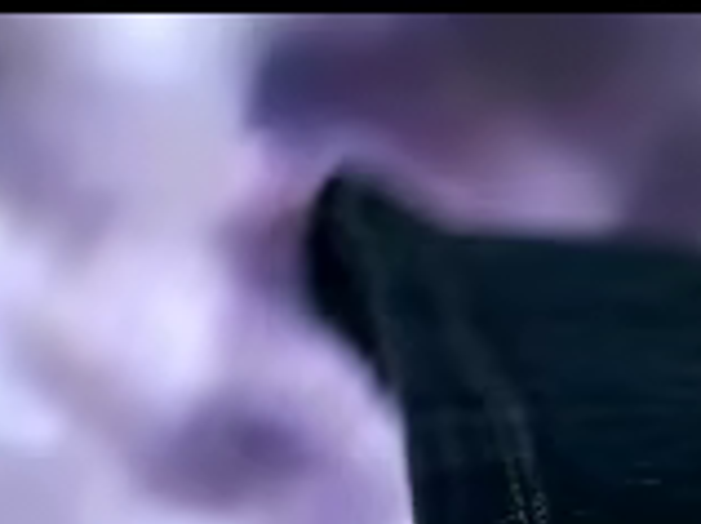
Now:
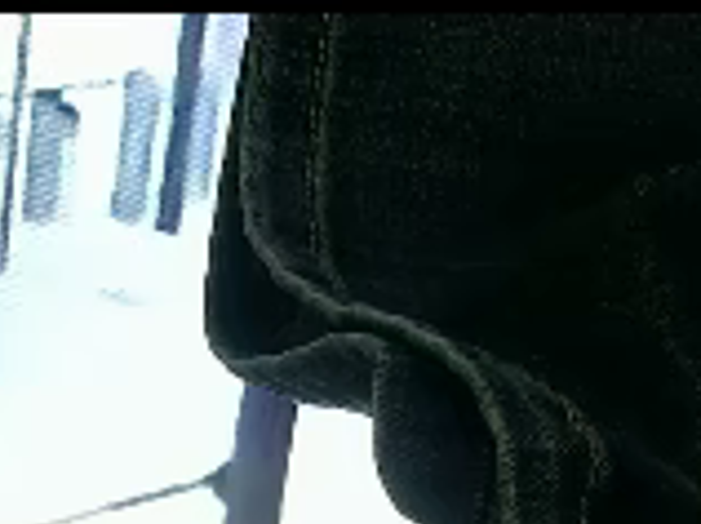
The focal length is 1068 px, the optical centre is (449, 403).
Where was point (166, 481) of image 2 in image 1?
out of view
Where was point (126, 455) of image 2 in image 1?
out of view
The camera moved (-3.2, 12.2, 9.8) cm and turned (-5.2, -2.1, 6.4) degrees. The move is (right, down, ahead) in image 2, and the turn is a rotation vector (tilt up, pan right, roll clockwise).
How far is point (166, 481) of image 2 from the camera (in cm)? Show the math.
In image 1: out of view, so can't triangulate
Estimated depth ≈ 26.7 cm
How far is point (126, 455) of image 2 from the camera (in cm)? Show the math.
In image 1: out of view, so can't triangulate
Estimated depth ≈ 26.5 cm
